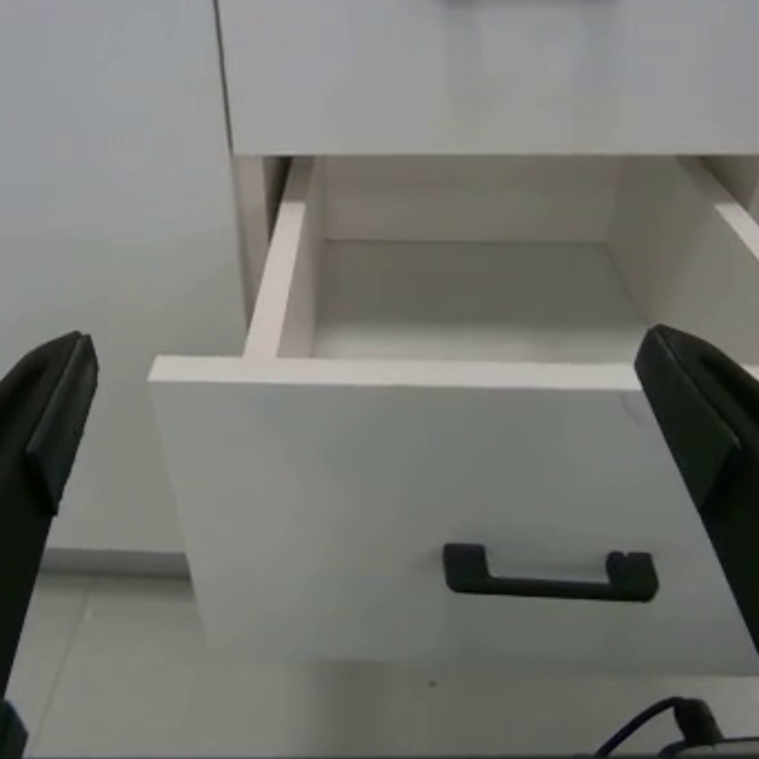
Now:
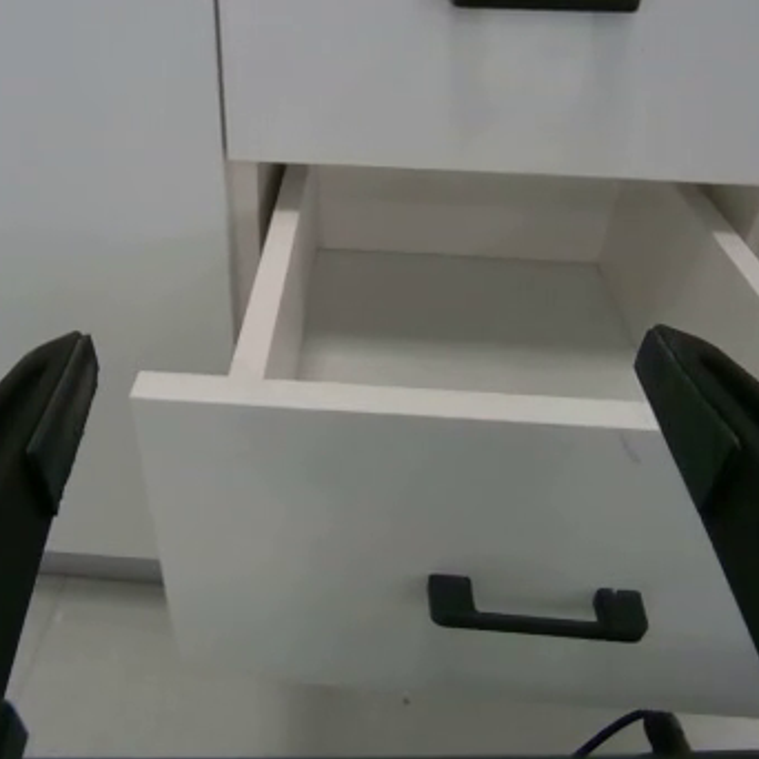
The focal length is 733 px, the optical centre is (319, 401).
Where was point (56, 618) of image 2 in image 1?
[87, 614]
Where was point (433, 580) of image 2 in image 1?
[448, 549]
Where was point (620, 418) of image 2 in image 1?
[621, 380]
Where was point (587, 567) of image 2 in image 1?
[595, 529]
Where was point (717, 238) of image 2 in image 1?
[719, 209]
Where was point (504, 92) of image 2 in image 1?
[500, 75]
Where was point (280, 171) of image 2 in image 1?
[286, 166]
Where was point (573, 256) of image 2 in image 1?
[579, 236]
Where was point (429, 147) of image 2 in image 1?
[429, 134]
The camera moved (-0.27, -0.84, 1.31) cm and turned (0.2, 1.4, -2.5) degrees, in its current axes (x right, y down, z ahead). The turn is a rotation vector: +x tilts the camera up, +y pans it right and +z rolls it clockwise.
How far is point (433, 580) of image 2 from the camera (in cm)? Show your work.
Match in image 1: (448, 549)
Lens distortion: small
With the camera's turn undone = (448, 549) rotated by (-0.2, -1.4, 2.5) degrees = (423, 556)
Parallax in y = 556 − 580 = -24 px
Pixels from centre = 556 − 401 = 155 px
Depth = (focal length × move down − pixels from centre × move ahead) ÷ parallax = (733 × (-0.84) − 155 × 1.31) ÷ (-24) = (-615.72 − 203.05) ÷ (-24) = -818.77 ÷ (-24) = 34.1 cm
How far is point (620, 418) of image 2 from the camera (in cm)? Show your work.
Match in image 1: (621, 380)
Lens distortion: small
With the camera's turn undone = (621, 380) rotated by (-0.2, -1.4, 2.5) degrees = (601, 395)
Parallax in y = 395 − 418 = -23 px
Pixels from centre = 395 − 401 = -6 px
Depth = (focal length × move down − pixels from centre × move ahead) ÷ parallax = (733 × (-0.84) − (-6) × 1.31) ÷ (-23) = (-615.72 − (-7.86)) ÷ (-23) = -607.86 ÷ (-23) = 26.4 cm
